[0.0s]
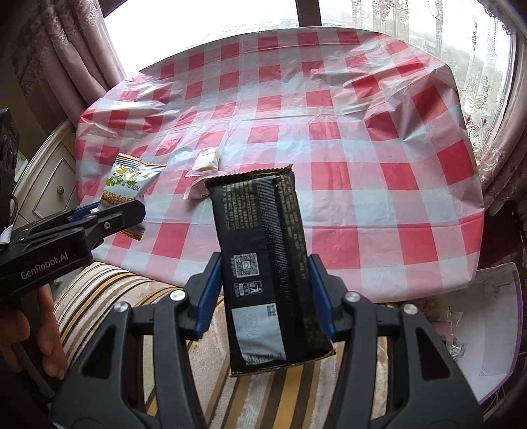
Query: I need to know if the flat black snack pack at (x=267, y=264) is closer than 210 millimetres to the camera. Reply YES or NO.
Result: YES
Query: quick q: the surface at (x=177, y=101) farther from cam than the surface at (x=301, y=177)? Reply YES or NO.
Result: YES
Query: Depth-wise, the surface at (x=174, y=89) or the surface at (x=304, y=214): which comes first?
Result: surface at (x=304, y=214)
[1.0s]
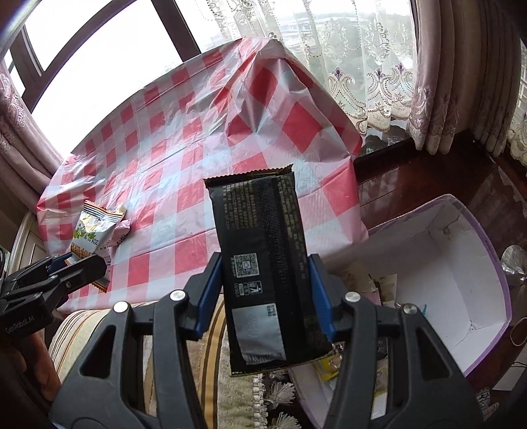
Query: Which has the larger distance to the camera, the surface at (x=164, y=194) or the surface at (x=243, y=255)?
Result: surface at (x=164, y=194)
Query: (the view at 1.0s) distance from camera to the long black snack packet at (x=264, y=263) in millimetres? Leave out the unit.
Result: 110
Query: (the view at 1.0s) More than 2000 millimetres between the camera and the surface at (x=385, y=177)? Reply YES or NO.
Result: NO
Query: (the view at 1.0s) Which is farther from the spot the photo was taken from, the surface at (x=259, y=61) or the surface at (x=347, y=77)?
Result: surface at (x=347, y=77)
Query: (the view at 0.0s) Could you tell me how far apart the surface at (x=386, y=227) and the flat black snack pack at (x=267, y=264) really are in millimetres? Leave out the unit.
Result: 186
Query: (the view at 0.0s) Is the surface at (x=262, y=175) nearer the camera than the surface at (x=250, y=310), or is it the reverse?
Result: surface at (x=250, y=310)
